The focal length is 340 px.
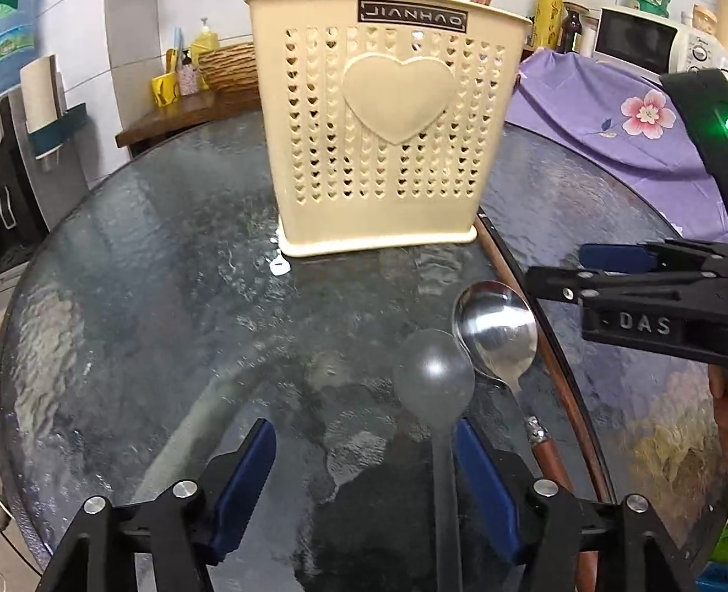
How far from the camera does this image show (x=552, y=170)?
14.46 inches

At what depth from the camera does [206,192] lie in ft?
0.944

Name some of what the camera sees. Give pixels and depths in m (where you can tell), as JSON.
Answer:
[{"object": "clear plastic spoon", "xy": [437, 382]}, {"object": "counter", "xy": [148, 305], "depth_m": 0.179}, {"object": "steel spoon", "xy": [498, 329], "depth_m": 0.142}]

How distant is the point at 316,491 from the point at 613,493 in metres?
0.128

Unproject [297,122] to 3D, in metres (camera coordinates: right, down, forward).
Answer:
(-0.032, -0.085, 0.148)

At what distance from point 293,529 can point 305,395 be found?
5.8cm

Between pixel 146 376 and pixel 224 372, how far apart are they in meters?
0.045

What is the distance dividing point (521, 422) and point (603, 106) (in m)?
0.976

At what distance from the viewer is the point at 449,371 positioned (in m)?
0.143

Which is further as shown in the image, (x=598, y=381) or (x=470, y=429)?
(x=598, y=381)

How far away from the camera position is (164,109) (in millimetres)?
735

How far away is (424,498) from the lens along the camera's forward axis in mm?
109

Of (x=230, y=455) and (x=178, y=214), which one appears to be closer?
(x=230, y=455)

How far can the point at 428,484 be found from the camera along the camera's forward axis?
11.3cm

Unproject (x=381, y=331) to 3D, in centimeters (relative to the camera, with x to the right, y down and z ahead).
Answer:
(0.9, 1.8, 16.8)

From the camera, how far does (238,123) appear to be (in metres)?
0.474

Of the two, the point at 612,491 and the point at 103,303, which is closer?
the point at 612,491

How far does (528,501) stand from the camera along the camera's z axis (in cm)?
6.5
